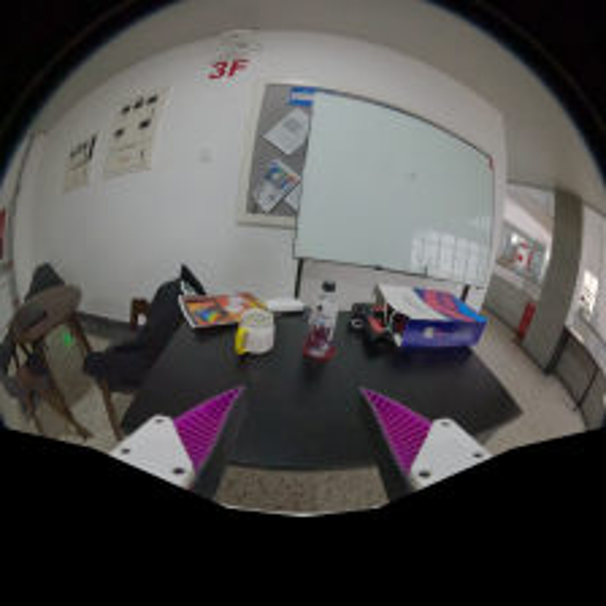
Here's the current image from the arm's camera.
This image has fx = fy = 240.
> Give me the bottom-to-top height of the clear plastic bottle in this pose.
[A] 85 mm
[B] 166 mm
[B]
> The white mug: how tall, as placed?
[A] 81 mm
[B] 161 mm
[A]
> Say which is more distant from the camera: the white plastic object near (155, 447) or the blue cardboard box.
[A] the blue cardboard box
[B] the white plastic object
[A]
